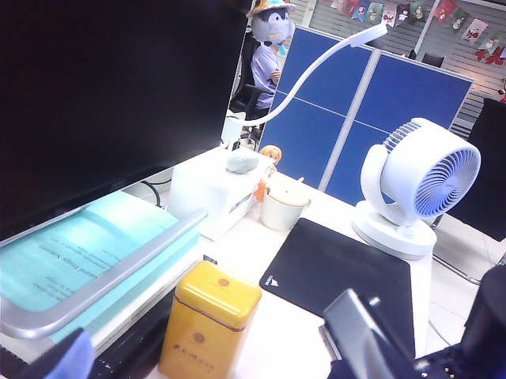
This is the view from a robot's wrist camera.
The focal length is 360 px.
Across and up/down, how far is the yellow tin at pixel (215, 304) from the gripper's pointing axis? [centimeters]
Left by 3.8 cm, then down by 20.0 cm.
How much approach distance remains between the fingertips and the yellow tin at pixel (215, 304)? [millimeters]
200 mm.
